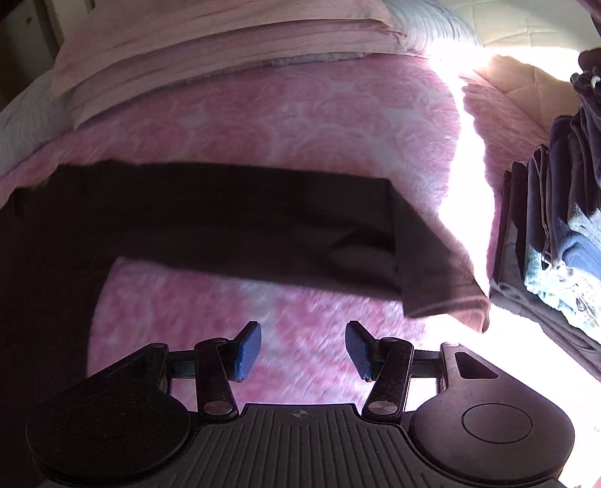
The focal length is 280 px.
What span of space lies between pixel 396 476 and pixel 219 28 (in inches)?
21.92

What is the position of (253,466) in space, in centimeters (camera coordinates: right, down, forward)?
(-0.8, 3.9, 4.2)

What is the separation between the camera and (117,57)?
325 millimetres

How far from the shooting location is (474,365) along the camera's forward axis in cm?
7.1

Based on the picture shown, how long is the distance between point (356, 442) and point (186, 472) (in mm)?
34

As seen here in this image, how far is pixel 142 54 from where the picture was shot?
1.122ft

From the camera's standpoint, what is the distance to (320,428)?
0.052m

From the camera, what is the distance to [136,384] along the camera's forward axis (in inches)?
2.39

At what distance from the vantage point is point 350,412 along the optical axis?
0.057m

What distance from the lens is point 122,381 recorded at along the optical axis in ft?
0.198

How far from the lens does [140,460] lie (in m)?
0.038

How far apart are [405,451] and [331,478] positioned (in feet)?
0.052

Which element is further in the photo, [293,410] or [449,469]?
[293,410]

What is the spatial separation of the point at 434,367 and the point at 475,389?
2.2 centimetres

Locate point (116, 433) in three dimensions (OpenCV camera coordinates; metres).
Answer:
(-0.040, 0.038, 0.043)

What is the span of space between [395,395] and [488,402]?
0.083 ft

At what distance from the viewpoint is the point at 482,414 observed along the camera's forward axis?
1.89 inches

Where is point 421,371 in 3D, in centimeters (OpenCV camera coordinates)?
(4.1, 3.6, 8.1)
